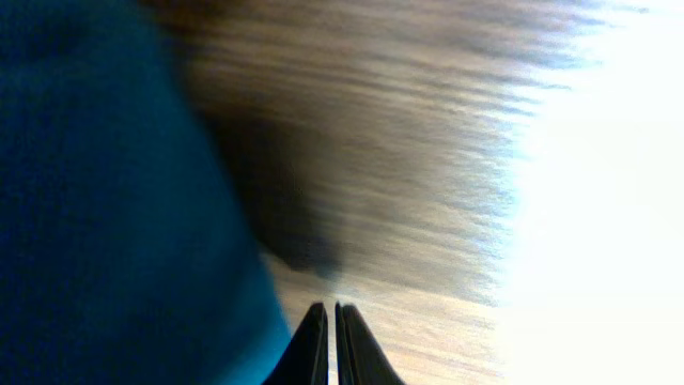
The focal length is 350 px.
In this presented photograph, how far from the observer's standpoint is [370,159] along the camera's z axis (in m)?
0.068

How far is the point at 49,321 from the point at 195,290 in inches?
1.05

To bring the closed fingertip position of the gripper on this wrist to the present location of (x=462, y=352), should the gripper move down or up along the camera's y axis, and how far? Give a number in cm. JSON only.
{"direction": "down", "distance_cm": 1.9}

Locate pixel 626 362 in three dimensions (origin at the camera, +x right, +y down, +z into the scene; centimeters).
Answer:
(8.1, 4.8, 9.6)

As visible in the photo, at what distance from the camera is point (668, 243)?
0.211ft

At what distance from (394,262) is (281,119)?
4.7 cm

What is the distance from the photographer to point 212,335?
87 mm

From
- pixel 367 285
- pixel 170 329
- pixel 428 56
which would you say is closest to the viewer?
pixel 428 56

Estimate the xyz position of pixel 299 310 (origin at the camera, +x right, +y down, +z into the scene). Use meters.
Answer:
(-0.014, 0.042, 0.123)

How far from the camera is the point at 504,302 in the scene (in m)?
0.090

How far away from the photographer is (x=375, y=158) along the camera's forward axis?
0.067 metres

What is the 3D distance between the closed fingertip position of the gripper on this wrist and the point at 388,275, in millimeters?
18

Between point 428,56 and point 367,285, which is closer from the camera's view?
point 428,56

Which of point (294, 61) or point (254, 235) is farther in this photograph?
point (254, 235)

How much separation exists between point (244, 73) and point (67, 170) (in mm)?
36

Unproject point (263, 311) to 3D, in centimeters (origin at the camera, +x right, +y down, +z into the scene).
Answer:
(-2.2, 3.6, 10.3)

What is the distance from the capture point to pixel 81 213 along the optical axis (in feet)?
0.211

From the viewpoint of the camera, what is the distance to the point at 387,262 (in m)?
0.090

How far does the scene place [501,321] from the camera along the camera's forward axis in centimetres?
9.7

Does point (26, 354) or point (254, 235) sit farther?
point (254, 235)

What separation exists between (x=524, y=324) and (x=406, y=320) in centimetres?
3.3

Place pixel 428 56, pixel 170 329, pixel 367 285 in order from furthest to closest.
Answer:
pixel 367 285, pixel 170 329, pixel 428 56

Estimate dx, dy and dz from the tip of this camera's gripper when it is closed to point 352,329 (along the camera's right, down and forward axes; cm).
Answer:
(0.3, -0.5, -2.1)

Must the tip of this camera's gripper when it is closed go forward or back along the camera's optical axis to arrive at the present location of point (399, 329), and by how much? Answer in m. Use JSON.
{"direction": "forward", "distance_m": 0.021}

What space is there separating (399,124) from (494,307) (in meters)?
0.062

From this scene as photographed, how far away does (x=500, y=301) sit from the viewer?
0.090 metres

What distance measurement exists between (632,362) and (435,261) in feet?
0.218
